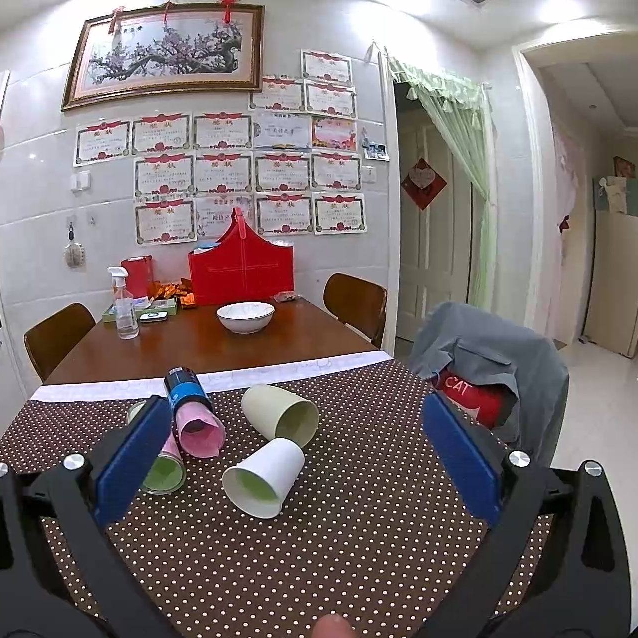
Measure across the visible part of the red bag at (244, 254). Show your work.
Actual size ≈ 41.6 cm
Edges: (188, 259), (293, 251)
Size in pixels = sqrt((293 - 188)^2 + (259 - 251)^2) = 105 px
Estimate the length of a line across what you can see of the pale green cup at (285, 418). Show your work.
Actual size ≈ 12.0 cm
Edges: (241, 400), (316, 431)
Size in pixels = sqrt((316 - 241)^2 + (431 - 400)^2) = 81 px
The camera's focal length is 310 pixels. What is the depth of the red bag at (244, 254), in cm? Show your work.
Distance = focal length * actual size / size in pixels = 310 * 41.6 / 105 = 122.8 cm
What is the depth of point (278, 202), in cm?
135.2
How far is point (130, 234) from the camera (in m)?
1.186
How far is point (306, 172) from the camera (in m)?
1.353
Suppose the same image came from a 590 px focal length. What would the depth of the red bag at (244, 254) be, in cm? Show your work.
Distance = focal length * actual size / size in pixels = 590 * 41.6 / 105 = 233.8 cm
